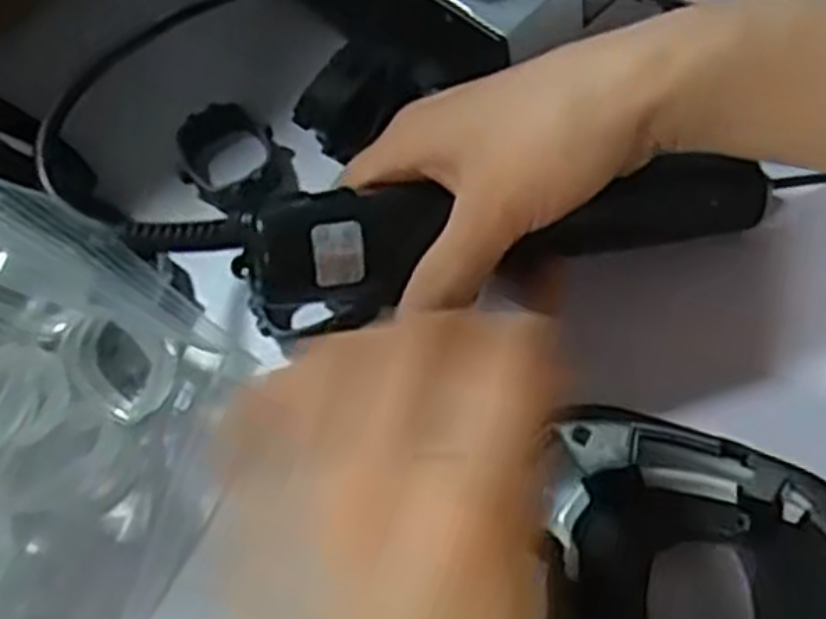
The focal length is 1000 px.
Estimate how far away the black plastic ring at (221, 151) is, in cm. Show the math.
Edge pixels: (179, 171), (296, 172)
True span ≈ 5.2 cm
Apparent span = √((296 - 179)² + (172 - 171)²) = 117 px
Depth = focal length × true span / apparent span = 1000 × 5.2 / 117 = 44.4 cm
